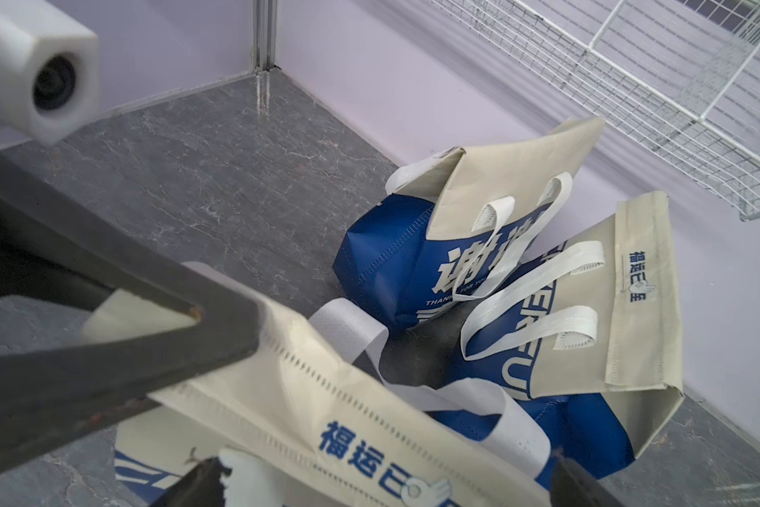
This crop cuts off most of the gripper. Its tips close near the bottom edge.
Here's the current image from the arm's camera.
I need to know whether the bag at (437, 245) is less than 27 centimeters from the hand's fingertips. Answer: Yes
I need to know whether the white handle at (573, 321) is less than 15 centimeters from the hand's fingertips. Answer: No
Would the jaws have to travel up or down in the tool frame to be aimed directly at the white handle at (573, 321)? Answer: Down
